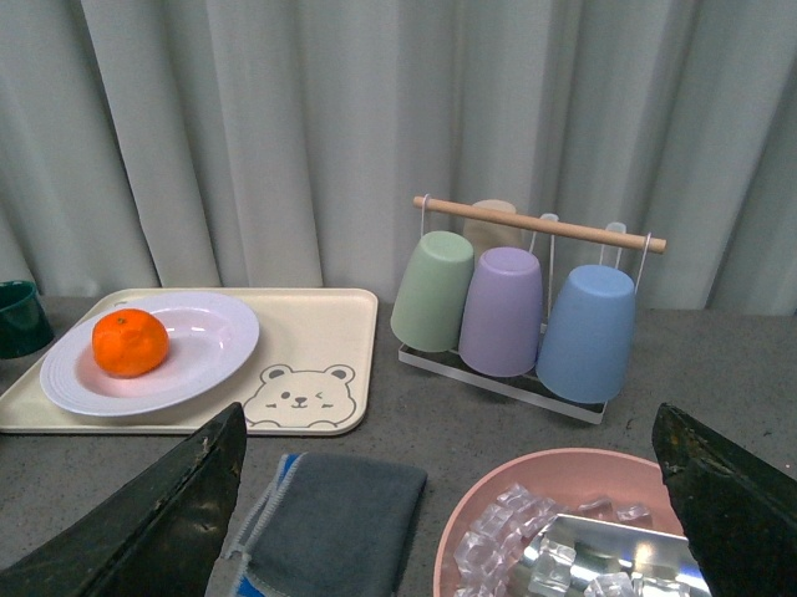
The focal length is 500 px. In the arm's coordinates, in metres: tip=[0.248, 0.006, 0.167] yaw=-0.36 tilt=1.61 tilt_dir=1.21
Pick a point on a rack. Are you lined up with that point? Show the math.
Rack: at (538, 223)
Where the gripper would land if lowered straight down: below the picture
Error right in the picture ≈ 0.124 m
Error up in the picture ≈ 0.391 m
Picture right, in the arm's axes = (cos(yaw), sin(yaw)) = (cos(-0.36), sin(-0.36)) = (0.936, -0.352)
Picture up, in the arm's axes = (-sin(yaw), cos(yaw)) = (0.352, 0.936)
Move = error right × picture right + error up × picture up = 0.124 × (0.936, -0.352) + 0.391 × (0.352, 0.936) = (0.254, 0.322) m
New position = tip + move = (0.248, 0.006) + (0.254, 0.322) = (0.502, 0.328) m
Length of the move = √(0.254² + 0.322²) = 0.410 m
Lined up (within 0.02 m)? 0.410 ≥ 0.02, so no
